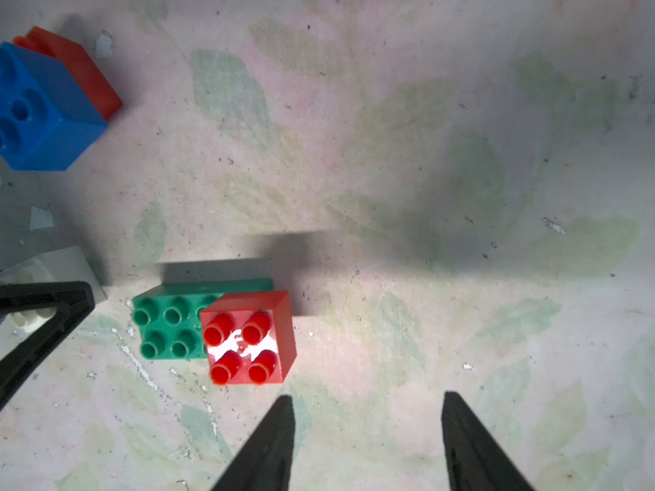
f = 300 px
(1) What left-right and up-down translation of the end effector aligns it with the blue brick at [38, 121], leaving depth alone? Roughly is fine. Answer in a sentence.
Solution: You point straight at the blue brick at [38, 121] after moving 12 cm left and 7 cm up.
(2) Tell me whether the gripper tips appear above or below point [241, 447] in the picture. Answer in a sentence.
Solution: The gripper tips appear above point [241, 447] in the picture.
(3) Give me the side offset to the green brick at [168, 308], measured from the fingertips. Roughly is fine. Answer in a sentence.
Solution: The horizontal offset in the image from the tool tip to the green brick at [168, 308] is 9 cm left.
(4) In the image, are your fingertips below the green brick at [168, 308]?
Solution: Yes.
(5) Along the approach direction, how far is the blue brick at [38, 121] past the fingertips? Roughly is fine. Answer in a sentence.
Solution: Along the tool axis, the blue brick at [38, 121] sits beyond the tool tip by 5 cm.
